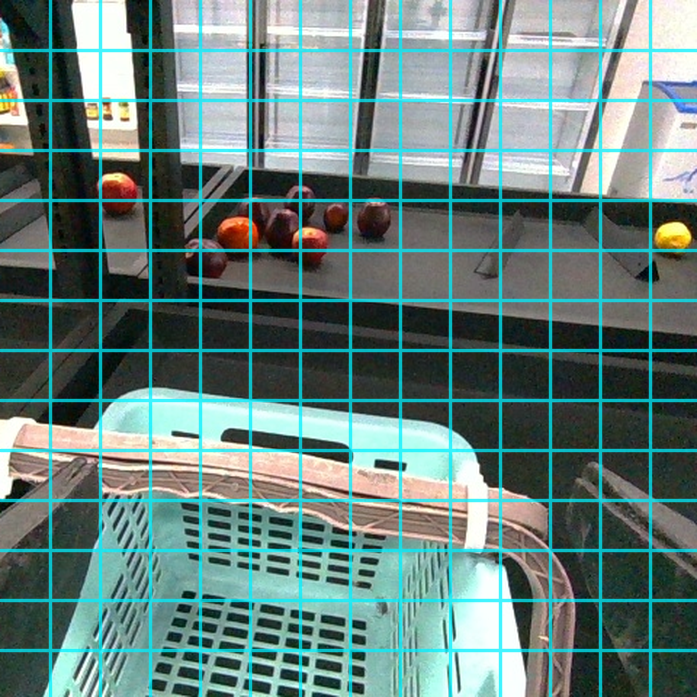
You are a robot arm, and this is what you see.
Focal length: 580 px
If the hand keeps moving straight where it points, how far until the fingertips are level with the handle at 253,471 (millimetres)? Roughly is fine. 124 mm
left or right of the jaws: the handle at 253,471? left
